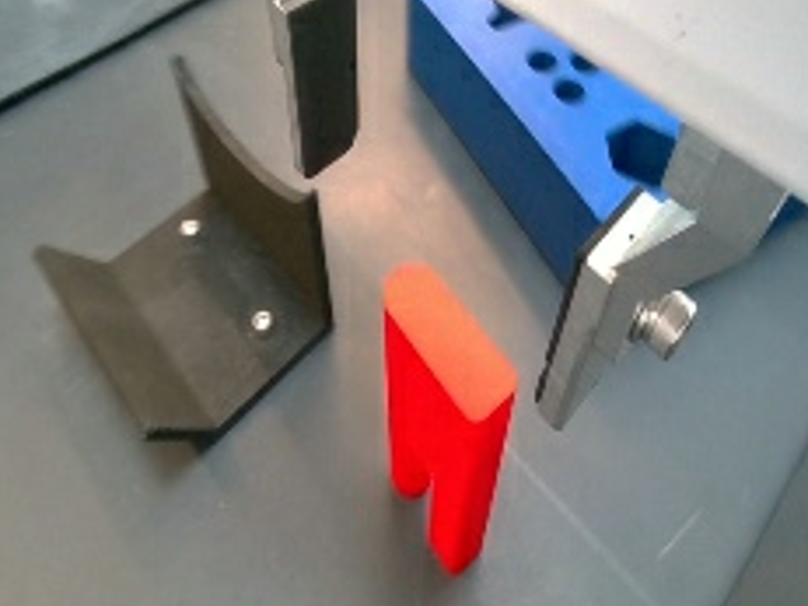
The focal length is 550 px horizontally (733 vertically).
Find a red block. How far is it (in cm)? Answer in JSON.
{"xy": [449, 390], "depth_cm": 16.9}
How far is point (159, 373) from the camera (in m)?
0.275
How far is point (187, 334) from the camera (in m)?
0.299
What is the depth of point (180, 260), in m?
0.324
